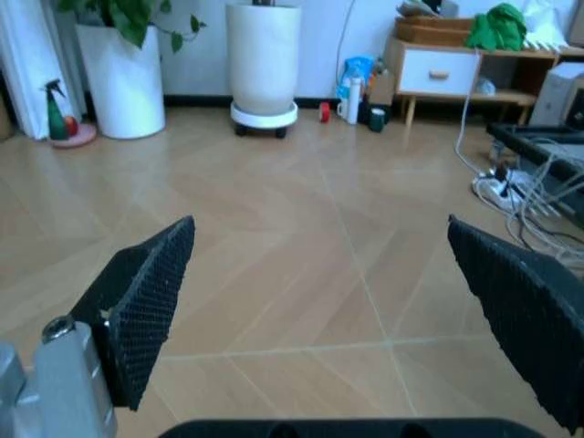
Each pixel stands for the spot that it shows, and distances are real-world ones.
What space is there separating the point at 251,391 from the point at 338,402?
0.188 meters

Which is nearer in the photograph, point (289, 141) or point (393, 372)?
point (393, 372)

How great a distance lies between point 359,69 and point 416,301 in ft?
4.678

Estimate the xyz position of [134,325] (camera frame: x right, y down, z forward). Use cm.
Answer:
(-4.0, 2.0, 7.6)

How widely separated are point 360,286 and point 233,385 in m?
0.430

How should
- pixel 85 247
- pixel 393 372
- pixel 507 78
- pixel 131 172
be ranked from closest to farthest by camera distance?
pixel 393 372
pixel 85 247
pixel 131 172
pixel 507 78

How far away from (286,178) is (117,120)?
0.942 metres

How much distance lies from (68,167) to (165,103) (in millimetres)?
831

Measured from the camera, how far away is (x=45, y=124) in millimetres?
1508

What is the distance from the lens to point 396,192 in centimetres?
130.6

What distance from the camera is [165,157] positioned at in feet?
4.726

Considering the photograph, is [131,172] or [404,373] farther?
[131,172]

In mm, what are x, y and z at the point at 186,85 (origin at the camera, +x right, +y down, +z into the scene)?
(-700, -691, 2010)

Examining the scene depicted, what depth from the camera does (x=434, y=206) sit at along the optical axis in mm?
1236

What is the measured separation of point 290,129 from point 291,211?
0.768 metres

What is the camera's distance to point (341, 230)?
108.3cm

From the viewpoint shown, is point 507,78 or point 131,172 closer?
point 131,172

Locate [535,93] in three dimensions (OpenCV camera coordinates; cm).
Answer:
(162.6, -62.8, 193.4)

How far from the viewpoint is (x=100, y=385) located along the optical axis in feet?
0.232

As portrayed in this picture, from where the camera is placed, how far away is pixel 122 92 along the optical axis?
4.891 ft

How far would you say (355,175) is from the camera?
1404 millimetres

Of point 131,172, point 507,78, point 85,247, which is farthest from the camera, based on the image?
point 507,78

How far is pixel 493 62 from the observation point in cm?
206.1
